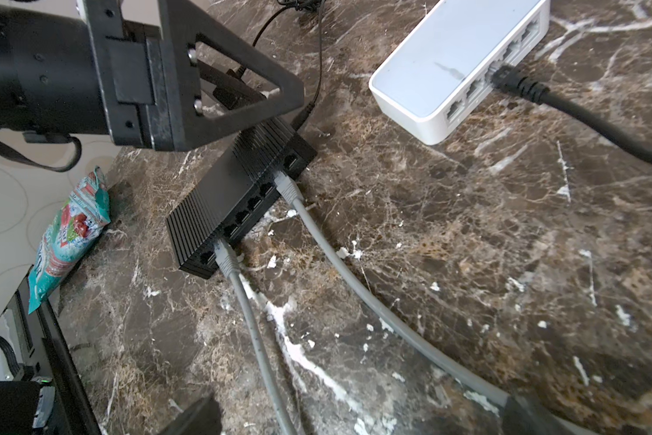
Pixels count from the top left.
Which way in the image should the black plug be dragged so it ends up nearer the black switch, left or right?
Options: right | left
left
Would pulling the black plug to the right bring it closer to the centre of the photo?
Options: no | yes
no
